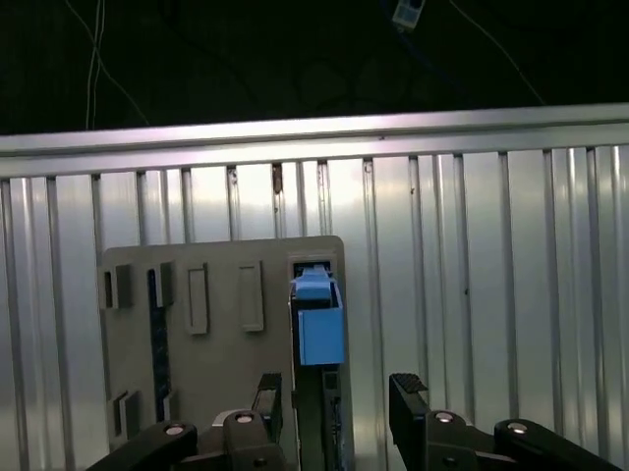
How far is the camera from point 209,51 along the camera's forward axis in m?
1.155

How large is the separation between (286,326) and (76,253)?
0.646 feet

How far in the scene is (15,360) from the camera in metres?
0.343

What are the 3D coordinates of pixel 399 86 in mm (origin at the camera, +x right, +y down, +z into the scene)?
(260, -456, 1155)

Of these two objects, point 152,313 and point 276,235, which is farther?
point 276,235

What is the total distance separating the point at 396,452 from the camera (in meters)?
0.346

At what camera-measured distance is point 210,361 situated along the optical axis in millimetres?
334

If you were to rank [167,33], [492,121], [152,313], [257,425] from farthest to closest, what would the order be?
[167,33] > [492,121] > [152,313] > [257,425]

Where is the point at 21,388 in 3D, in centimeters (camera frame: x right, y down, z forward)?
(-26.0, 13.3, 34.5)

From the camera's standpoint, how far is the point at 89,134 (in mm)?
341

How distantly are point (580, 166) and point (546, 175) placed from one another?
3.0cm

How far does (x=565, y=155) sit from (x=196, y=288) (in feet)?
1.129

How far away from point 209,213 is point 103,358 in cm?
15.9

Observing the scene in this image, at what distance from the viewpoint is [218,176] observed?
13.47 inches

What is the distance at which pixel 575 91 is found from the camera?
3.798 feet

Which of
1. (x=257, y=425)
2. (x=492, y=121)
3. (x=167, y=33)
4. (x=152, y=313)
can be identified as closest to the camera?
(x=257, y=425)

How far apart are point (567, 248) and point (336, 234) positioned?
0.208 metres

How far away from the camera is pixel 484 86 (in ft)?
3.792

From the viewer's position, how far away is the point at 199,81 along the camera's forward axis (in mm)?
1155

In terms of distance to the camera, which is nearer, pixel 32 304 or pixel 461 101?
pixel 32 304

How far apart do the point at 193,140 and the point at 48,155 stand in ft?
0.432

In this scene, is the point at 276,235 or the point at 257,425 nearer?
the point at 257,425

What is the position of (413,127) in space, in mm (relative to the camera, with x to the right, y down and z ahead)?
(89, -99, 341)
